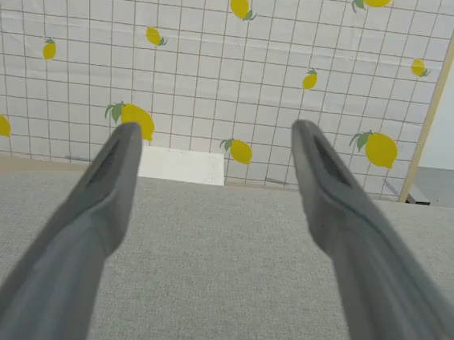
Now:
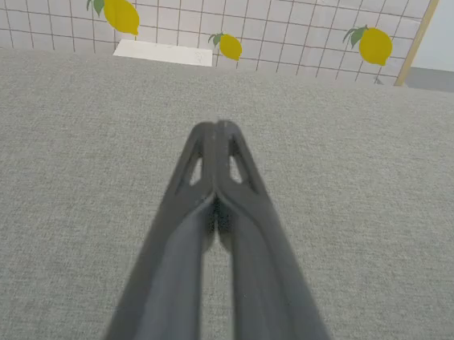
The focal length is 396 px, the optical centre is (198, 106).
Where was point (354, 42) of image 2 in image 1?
[360, 145]
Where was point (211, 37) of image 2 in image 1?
[223, 142]
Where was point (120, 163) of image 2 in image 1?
[166, 301]
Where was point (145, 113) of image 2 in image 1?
[183, 243]
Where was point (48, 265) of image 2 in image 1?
out of view
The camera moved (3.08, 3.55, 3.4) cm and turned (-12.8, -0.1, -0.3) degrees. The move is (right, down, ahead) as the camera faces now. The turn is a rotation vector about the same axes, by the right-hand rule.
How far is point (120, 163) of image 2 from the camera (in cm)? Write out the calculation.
In image 1: (166, 301)
Lens distortion: small
With the camera's turn undone = (166, 301) rotated by (12.8, 0.1, 0.3) degrees = (168, 200)
Disparity in x = 168 − 120 = 48 px
Pixels from centre = 168 − 198 = -30 px
Depth = (focal length × move right − pixels from centre × move ahead) ÷ disparity = (396 × 3.08 − (-30) × 3.4) ÷ 48 = (1219.68 − (-102)) ÷ 48 = 1321.68 ÷ 48 = 27.5 cm
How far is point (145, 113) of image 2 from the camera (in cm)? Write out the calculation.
In image 1: (183, 243)
Lens distortion: small
With the camera's turn undone = (183, 243) rotated by (12.8, 0.1, 0.3) degrees = (184, 150)
Disparity in x = 184 − 145 = 39 px
Pixels from centre = 184 − 198 = -14 px
Depth = (focal length × move right − pixels from centre × move ahead) ÷ disparity = (396 × 3.08 − (-14) × 3.4) ÷ 39 = (1219.68 − (-47.6)) ÷ 39 = 1267.28 ÷ 39 = 32.5 cm
